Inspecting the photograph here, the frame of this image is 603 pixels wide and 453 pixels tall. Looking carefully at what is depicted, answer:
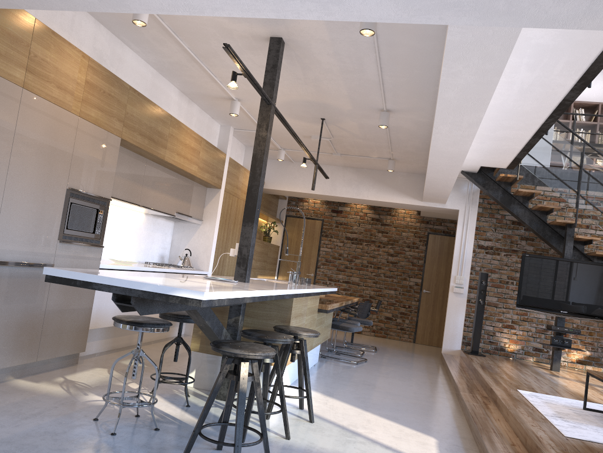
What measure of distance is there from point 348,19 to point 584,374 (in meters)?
6.59

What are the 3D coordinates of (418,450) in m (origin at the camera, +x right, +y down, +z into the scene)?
(0.77, 1.42, 3.44)

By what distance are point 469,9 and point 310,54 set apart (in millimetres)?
2350

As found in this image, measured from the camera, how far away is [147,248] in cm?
652

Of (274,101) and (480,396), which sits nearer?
(274,101)

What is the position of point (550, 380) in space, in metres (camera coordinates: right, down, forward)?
(2.93, 1.71, 6.14)

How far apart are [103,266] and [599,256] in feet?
21.3

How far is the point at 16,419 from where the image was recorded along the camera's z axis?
296 centimetres

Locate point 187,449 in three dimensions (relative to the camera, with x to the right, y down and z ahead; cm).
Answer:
(-58, 109, 265)

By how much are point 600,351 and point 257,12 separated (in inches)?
293

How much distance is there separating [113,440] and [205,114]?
181 inches

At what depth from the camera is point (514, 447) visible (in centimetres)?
346

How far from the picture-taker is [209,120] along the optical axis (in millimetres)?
6768

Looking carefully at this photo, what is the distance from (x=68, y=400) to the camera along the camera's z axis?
3.43 m

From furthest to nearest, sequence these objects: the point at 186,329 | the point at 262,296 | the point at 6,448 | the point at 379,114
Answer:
the point at 186,329 > the point at 379,114 > the point at 262,296 > the point at 6,448

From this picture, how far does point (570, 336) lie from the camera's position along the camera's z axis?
7.76 meters

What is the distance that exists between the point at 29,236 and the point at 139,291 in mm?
1775

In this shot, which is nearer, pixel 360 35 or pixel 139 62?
pixel 360 35

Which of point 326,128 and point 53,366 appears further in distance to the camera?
point 326,128

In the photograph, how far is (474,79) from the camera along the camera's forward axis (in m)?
3.35

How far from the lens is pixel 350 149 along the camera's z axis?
24.5ft

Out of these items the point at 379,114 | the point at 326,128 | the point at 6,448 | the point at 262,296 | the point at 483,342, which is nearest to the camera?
the point at 6,448

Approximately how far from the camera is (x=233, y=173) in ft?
24.4
